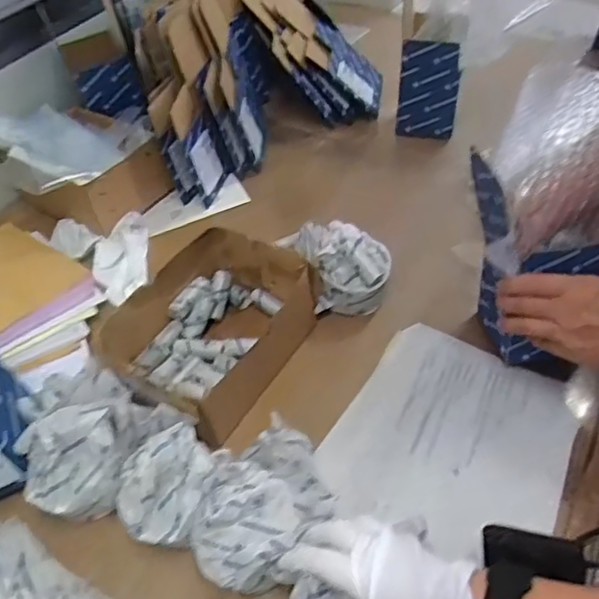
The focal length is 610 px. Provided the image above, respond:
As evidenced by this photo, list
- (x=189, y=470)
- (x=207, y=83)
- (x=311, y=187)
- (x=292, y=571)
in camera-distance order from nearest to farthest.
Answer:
(x=292, y=571), (x=189, y=470), (x=207, y=83), (x=311, y=187)

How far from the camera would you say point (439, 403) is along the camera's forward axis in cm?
65.4

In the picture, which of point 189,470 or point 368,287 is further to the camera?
point 368,287

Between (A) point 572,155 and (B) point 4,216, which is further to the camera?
(B) point 4,216

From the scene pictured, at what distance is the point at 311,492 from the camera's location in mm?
542

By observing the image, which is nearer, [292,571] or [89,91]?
[292,571]

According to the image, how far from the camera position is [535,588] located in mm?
393

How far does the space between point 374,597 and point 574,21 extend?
1.483 m

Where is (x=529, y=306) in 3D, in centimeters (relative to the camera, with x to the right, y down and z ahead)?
(22.0, 0.7, 58.3)

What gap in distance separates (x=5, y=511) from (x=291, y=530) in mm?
295

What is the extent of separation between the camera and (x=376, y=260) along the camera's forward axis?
717mm

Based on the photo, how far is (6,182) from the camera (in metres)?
0.913

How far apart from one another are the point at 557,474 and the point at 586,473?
0.029m

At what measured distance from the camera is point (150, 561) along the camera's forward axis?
0.566 m

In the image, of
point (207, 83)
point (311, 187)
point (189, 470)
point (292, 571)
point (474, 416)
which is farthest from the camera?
point (311, 187)

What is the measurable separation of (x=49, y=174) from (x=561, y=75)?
620 millimetres

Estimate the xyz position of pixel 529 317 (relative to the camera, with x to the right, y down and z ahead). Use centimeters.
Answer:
(22.0, 1.8, 58.3)

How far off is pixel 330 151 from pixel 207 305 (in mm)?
393

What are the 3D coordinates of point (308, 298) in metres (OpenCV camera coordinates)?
(0.010, -0.001, 0.695)

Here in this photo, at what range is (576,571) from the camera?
0.424 m

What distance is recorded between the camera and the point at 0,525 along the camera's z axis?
0.576m

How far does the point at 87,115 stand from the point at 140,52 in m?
0.146

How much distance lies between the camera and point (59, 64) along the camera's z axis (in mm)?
929
